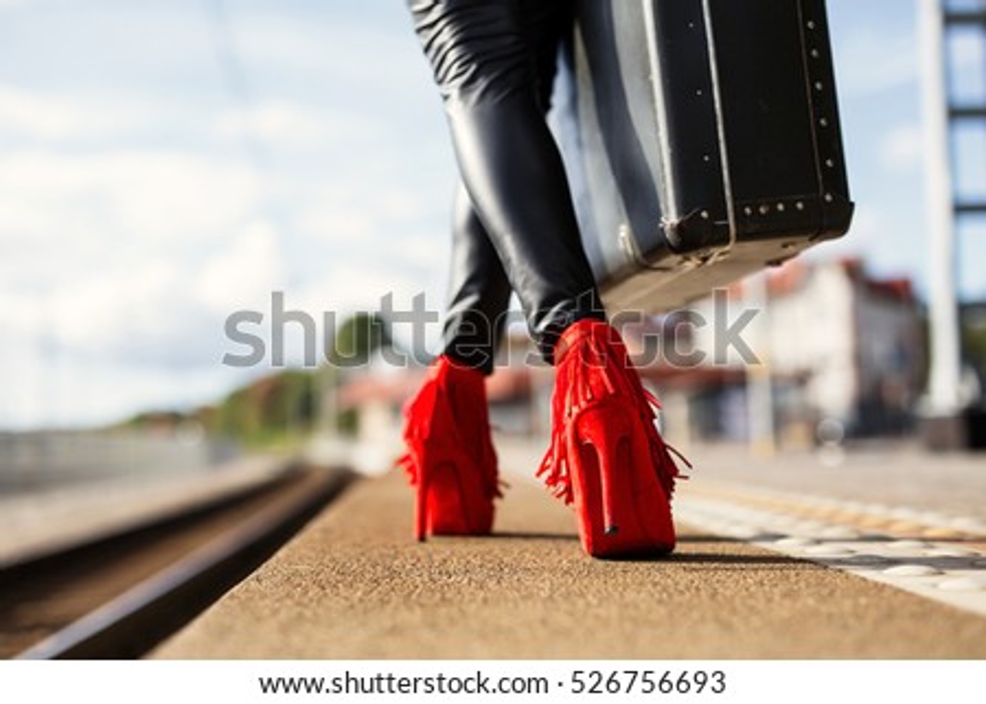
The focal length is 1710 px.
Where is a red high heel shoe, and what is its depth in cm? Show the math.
Position in the image: (608, 448)
Edge pixels: (579, 321), (632, 553)
Span in the image = sqrt((632 - 579)**2 + (553 - 321)**2) = 238 px
True span ~ 21.0 cm
Distance from the camera = focal length * true span / span in the image = 1710 * 21.0 / 238 = 150.9 cm
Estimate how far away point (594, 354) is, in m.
1.51
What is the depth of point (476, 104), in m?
1.64
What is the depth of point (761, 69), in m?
1.53
